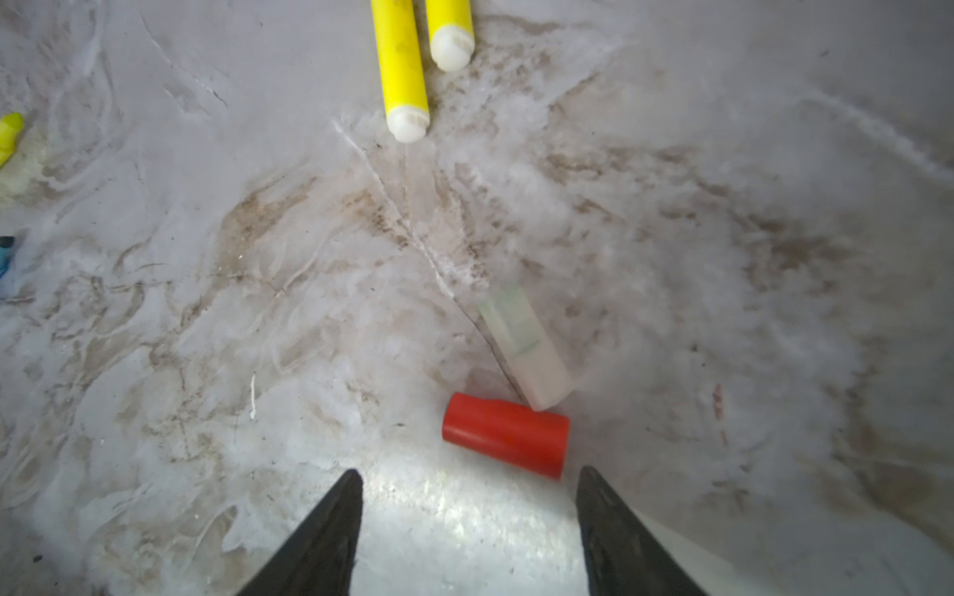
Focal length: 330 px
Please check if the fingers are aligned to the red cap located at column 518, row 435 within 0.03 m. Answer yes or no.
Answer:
yes
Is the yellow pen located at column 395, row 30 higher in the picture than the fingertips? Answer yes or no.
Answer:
yes
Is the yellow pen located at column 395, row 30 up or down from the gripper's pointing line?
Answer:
up
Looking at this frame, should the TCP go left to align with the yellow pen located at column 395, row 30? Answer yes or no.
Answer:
yes
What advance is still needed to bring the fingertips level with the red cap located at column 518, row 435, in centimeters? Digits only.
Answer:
1.0
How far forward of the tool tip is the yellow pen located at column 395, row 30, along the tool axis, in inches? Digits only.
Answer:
3.2
